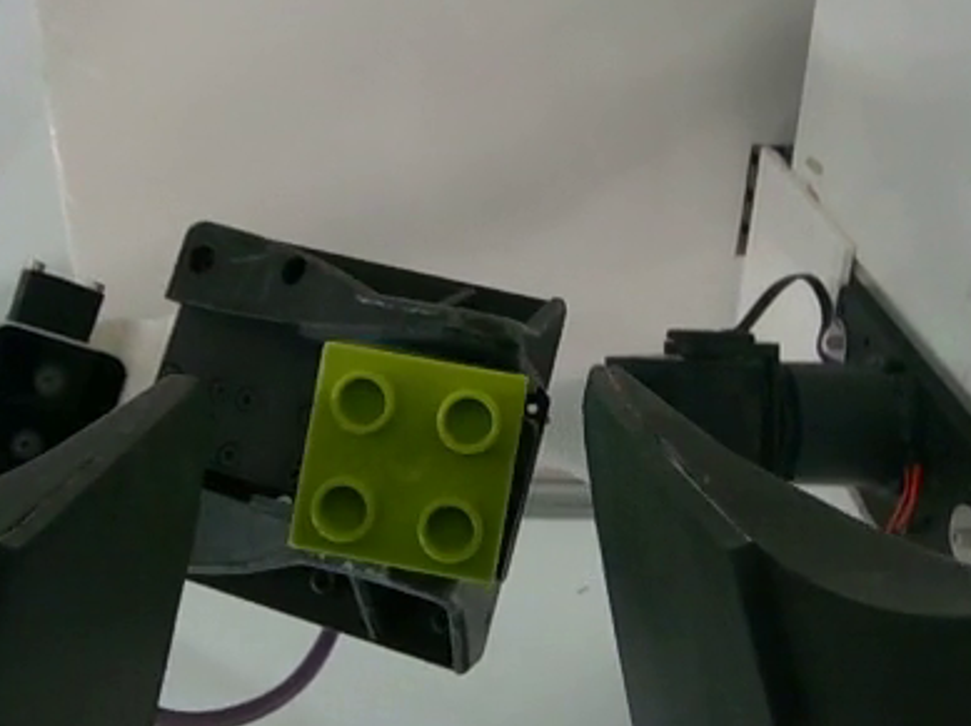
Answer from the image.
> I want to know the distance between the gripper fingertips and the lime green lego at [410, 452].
1 cm
